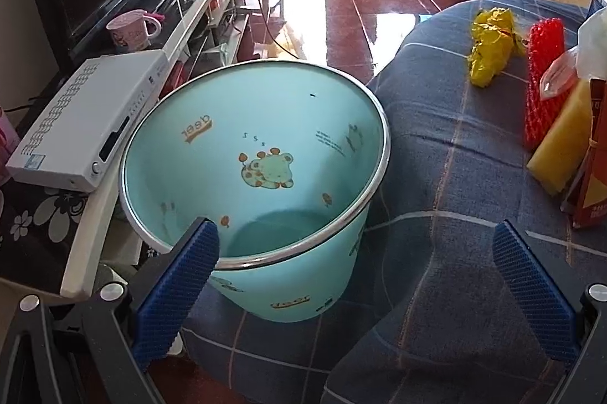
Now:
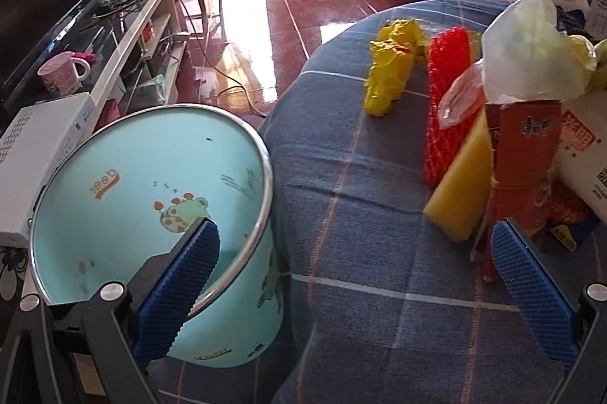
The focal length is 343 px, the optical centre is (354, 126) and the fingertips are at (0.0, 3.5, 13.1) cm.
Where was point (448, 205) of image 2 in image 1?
[547, 161]
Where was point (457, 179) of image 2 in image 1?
[556, 140]
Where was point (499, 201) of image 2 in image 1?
[595, 158]
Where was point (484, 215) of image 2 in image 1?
[578, 170]
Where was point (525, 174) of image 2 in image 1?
out of view
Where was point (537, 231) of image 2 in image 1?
out of view
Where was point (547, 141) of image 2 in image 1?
out of view
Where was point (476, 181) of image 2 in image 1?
[572, 143]
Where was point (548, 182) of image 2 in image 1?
out of view
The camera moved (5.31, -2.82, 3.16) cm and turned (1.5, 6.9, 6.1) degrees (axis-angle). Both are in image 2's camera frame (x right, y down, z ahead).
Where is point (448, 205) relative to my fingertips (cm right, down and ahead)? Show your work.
In image 1: (547, 161)
Lens distortion: large, but it has little effect on this depth
Corrected for the turn = (547, 161) rotated by (-1.5, -6.9, -6.1) degrees = (499, 150)
Disparity in y = 150 − 205 = -55 px
Pixels from centre = 150 − 126 = 24 px
Depth = (focal length × move down − pixels from centre × move ahead) ÷ disparity = (343 × (-2.82) − 24 × 3.16) ÷ (-55) = (-967.26 − 75.84) ÷ (-55) = -1043.1 ÷ (-55) = 19.0 cm
Right of the camera ≈ 5.4 cm
Down from the camera ≈ 4.5 cm
Offset = (right, down, depth) − fingertips = (5.4, 4.5, 19.0) − (0.0, 3.5, 13.1) = (5.4, 1.0, 5.9) cm
Is that point where the fingertips would close? no
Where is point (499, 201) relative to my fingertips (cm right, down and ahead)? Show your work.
In image 1: (595, 158)
Lens distortion: too large to triangulate
Estimated depth ≈ 15.1 cm
Right of the camera ≈ 6.9 cm
Down from the camera ≈ 3.6 cm
Offset = (right, down, depth) − fingertips = (6.9, 3.6, 15.1) − (0.0, 3.5, 13.1) = (6.9, 0.1, 2.0) cm
Is that point where the fingertips would close? no
